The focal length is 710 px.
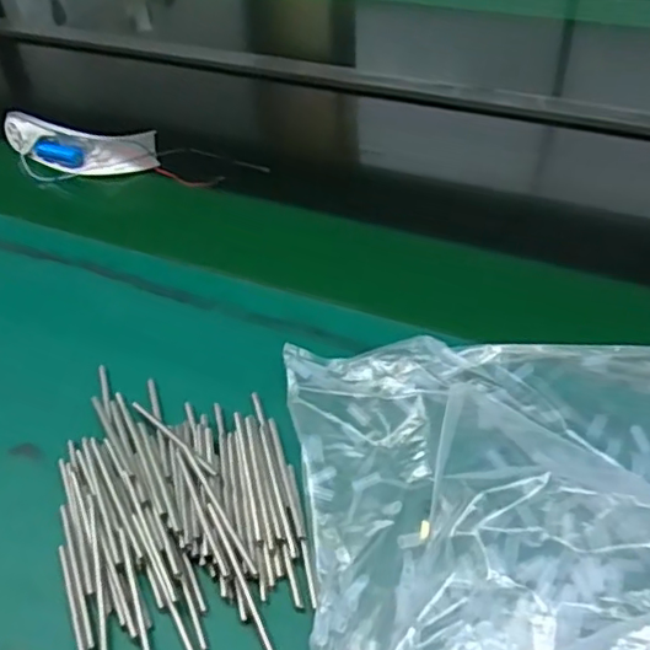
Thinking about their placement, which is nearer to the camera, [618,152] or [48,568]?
[48,568]

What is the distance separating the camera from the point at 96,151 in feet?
2.636

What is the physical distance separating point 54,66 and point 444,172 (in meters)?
1.155

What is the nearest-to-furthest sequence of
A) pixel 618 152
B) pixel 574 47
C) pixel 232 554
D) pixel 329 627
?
pixel 329 627 < pixel 232 554 < pixel 574 47 < pixel 618 152

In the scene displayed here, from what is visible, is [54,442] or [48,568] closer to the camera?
[48,568]

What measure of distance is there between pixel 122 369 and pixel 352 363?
191 mm

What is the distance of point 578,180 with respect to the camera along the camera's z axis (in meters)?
1.902

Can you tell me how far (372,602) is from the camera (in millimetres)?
425

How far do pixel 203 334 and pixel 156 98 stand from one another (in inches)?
88.29

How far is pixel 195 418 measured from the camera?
539 mm

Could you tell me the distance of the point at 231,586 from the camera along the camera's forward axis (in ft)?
1.438

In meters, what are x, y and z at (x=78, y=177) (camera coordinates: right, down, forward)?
(-0.289, -0.173, 0.828)

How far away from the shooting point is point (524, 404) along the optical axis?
528 mm

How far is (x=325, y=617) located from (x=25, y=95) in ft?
6.276

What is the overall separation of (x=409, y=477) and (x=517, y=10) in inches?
61.45

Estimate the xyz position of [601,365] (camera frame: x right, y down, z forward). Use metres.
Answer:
(0.212, 0.031, 0.548)

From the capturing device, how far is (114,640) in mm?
422

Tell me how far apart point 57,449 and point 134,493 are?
84 millimetres

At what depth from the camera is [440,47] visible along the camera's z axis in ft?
6.249

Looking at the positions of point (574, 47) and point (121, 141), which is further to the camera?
point (574, 47)

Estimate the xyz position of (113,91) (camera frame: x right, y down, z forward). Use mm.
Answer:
(-700, -773, 2343)

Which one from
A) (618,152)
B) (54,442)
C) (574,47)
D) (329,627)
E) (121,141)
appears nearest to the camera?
(329,627)

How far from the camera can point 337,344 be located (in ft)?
1.981
